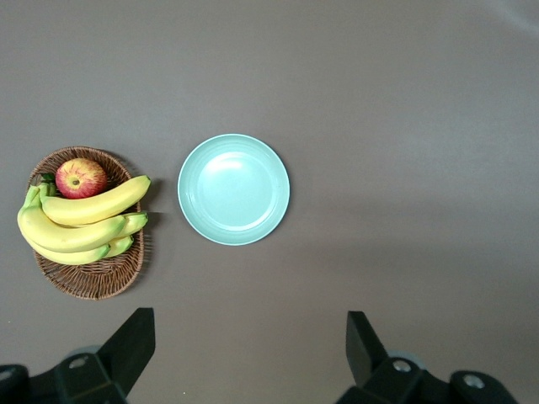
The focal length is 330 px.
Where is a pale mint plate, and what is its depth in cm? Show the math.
Location: (232, 190)
Edge pixels: (178, 189), (290, 189)
Size in the image = 290 − 178 = 112 px
True size ≈ 19.9 cm
Depth = focal length × true size ÷ size in the image = 330 × 19.9 ÷ 112 = 58.6 cm
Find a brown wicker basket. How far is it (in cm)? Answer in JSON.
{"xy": [85, 283], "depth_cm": 61.0}
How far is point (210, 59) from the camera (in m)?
0.572
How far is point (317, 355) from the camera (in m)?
0.642
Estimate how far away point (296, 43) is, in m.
0.567
